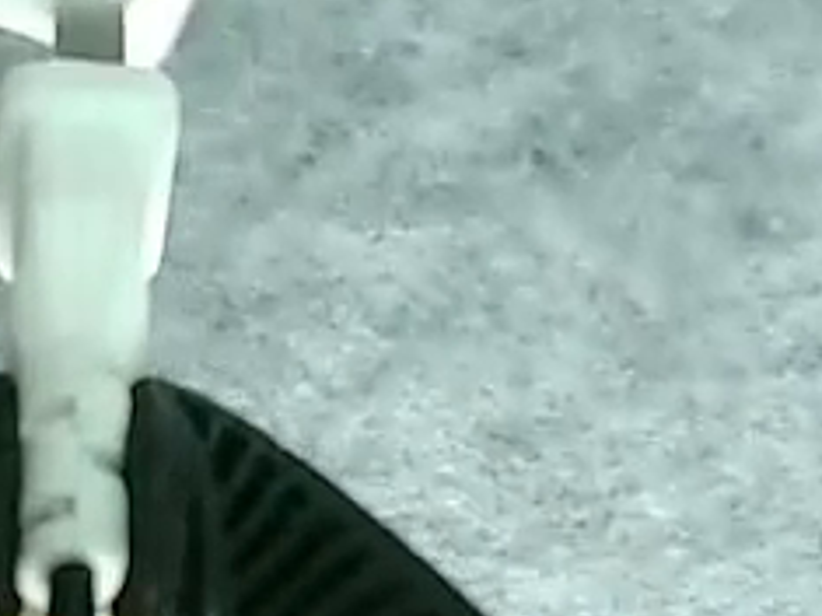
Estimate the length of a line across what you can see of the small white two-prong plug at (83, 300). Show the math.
True size: about 1.1 cm
Opposite edges: (9, 292), (148, 308)
Size in the image = sqrt((148 - 9)^2 + (308 - 292)^2) = 140 px
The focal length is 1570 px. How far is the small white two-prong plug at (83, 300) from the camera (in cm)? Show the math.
Depth = focal length * true size / size in the image = 1570 * 1.1 / 140 = 12.3 cm
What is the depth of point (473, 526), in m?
0.220
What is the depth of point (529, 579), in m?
0.227
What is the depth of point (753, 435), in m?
0.207
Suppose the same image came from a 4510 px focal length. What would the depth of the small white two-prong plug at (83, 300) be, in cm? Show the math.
Depth = focal length * true size / size in the image = 4510 * 1.1 / 140 = 35.4 cm
